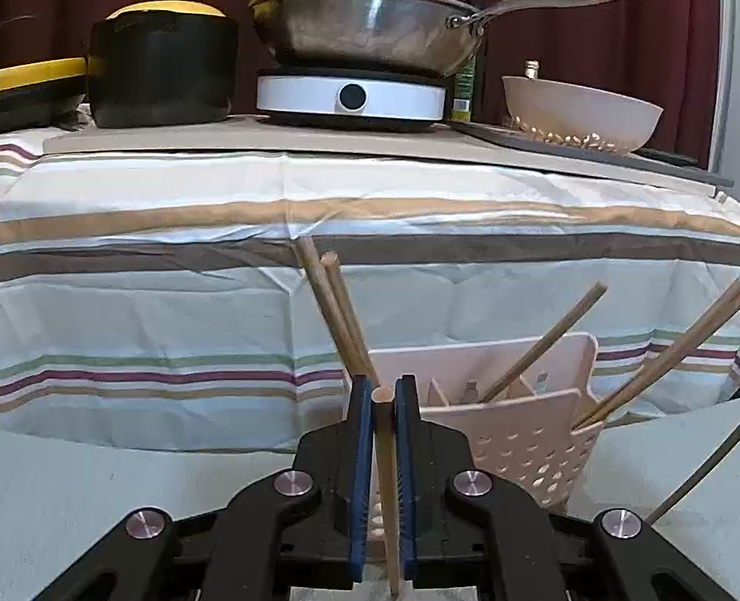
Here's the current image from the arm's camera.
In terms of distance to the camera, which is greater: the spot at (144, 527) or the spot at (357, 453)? the spot at (357, 453)
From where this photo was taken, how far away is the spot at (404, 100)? about 51.4 centimetres
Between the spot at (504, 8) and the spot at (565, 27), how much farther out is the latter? about 40.7 centimetres
